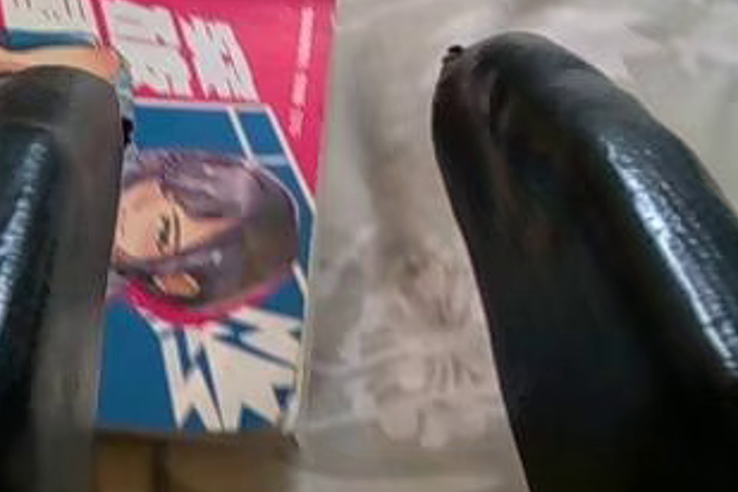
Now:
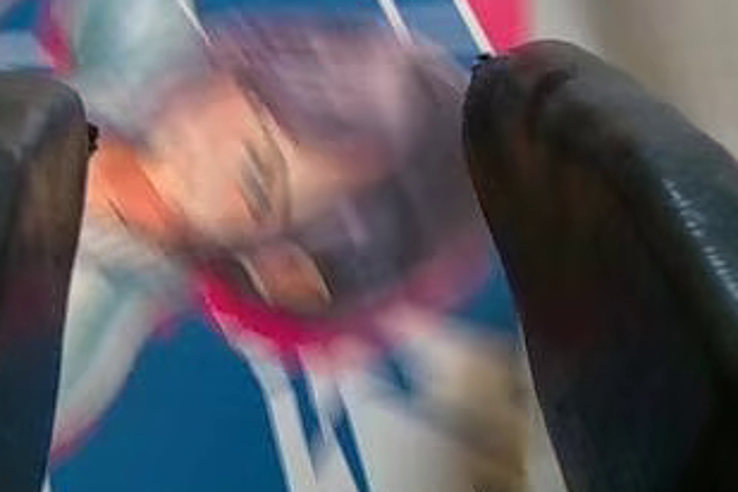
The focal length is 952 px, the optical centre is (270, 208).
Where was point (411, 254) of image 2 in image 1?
[248, 273]
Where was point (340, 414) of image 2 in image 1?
[200, 353]
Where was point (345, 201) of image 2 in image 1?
[212, 244]
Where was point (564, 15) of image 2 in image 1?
[347, 161]
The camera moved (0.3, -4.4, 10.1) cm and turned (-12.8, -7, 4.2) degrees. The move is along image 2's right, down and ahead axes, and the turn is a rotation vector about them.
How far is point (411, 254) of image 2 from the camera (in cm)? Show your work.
In image 1: (248, 273)
Lens distortion: small
Corrected for the turn = (248, 273) rotated by (12.8, 7, -4.2) degrees = (362, 56)
Disparity in y = 56 − 254 = -198 px
Pixels from centre = 56 − 208 = -152 px
Depth = (focal length × move down − pixels from centre × move ahead) / disparity = (952 × (-4.4) − (-152) × 10.1) / (-198) = (-4188.8 − (-1535.2)) / (-198) = -2653.6 / (-198) = 13.4 cm
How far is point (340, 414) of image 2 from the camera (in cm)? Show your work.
In image 1: (200, 353)
Lens distortion: small
Corrected for the turn = (200, 353) rotated by (12.8, 7, -4.2) degrees = (320, 139)
Disparity in y = 139 − 414 = -275 px
Pixels from centre = 139 − 208 = -69 px
Depth = (focal length × move down − pixels from centre × move ahead) / disparity = (952 × (-4.4) − (-69) × 10.1) / (-275) = (-4188.8 − (-696.9)) / (-275) = -3491.9 / (-275) = 12.7 cm
